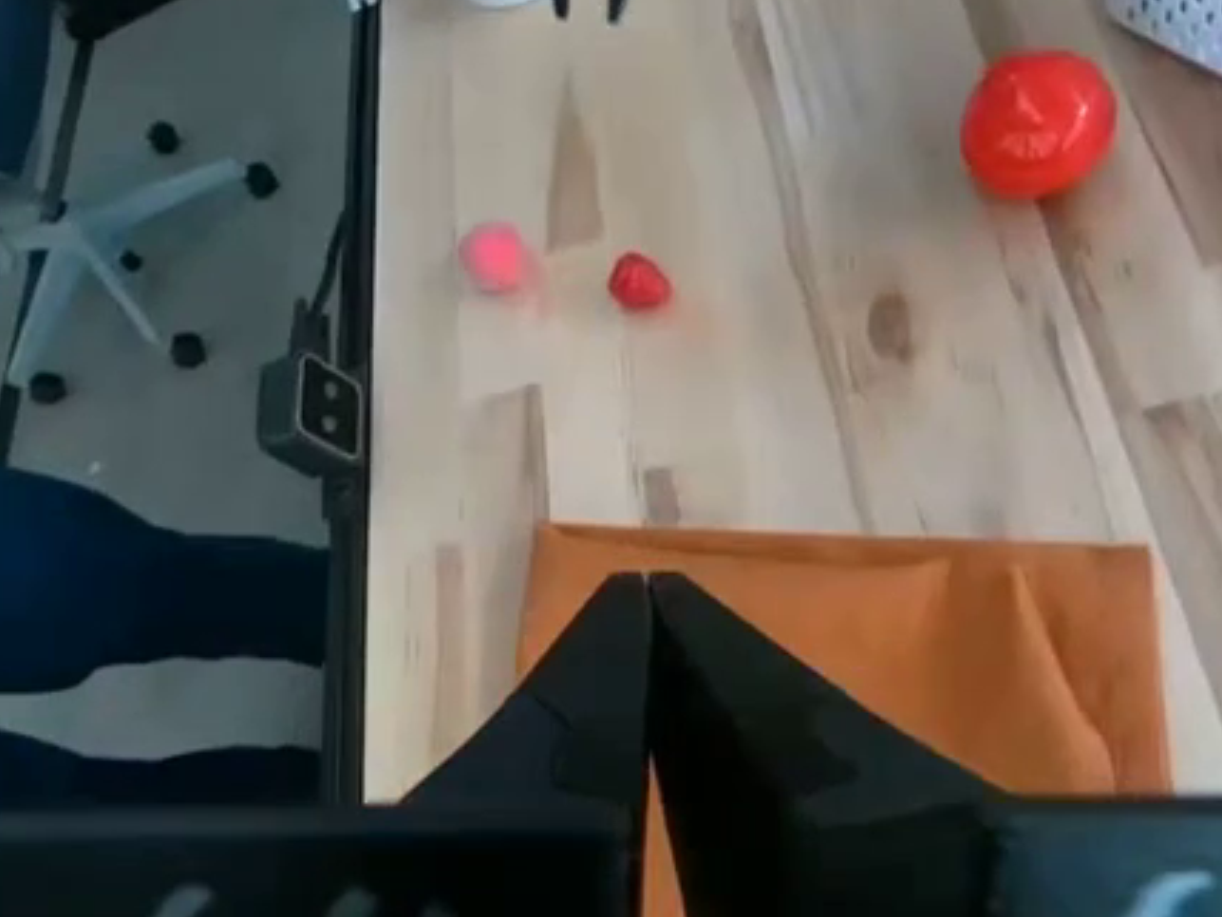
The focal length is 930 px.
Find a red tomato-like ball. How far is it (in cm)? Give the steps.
Position in the image: (1041, 121)
Endpoints: (1039, 52), (1039, 197)
Span in the image = 197 − 52 = 145 px
Physical span ≈ 5.3 cm
Distance = focal length × physical span ÷ span in the image = 930 × 5.3 ÷ 145 = 34.0 cm
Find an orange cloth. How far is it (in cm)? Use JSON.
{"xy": [984, 639], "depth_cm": 30.7}
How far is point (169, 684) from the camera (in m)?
1.514
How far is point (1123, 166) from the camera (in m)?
0.362
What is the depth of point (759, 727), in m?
0.067
